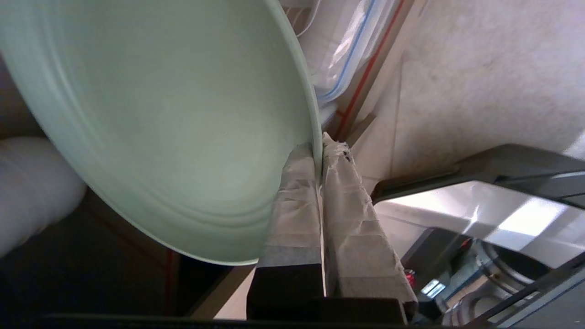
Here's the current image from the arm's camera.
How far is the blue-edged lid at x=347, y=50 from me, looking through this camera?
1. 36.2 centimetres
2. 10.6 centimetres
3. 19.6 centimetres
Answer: 1
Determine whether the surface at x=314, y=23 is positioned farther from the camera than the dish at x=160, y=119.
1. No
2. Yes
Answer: 2
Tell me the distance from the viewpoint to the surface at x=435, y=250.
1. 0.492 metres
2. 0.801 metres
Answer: 1
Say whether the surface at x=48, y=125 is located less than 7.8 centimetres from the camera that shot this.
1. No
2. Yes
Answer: 1
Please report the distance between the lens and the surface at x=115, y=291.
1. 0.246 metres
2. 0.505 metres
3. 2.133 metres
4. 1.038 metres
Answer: 2
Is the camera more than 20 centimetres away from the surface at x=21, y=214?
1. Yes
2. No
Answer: 1
